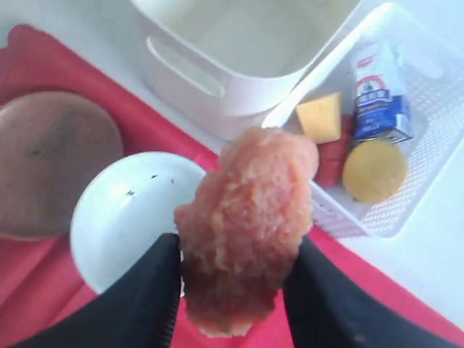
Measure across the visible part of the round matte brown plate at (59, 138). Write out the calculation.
Physical span ≈ 14.8 cm
Opposite edges: (61, 92), (61, 233)
Span in pixels = 233 − 92 = 141 px
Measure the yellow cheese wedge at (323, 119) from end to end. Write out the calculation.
Physical span ≈ 4.6 cm
Opposite edges: (317, 99), (331, 141)
Span in pixels = √((331 − 317)² + (141 − 99)²) = 44 px
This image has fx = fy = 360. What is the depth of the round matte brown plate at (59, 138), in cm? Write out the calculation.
Distance = focal length × physical span ÷ span in pixels = 360 × 14.8 ÷ 141 = 37.8 cm
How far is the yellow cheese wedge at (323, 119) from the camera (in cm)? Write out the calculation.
Distance = focal length × physical span ÷ span in pixels = 360 × 4.6 ÷ 44 = 37.6 cm
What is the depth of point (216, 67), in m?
0.266
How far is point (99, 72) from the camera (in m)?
0.398
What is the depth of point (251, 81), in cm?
26.8
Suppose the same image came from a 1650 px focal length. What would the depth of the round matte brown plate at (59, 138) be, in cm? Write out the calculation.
Distance = focal length × physical span ÷ span in pixels = 1650 × 14.8 ÷ 141 = 173.2 cm
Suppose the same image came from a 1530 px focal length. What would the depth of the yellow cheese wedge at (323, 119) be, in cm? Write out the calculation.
Distance = focal length × physical span ÷ span in pixels = 1530 × 4.6 ÷ 44 = 160.0 cm
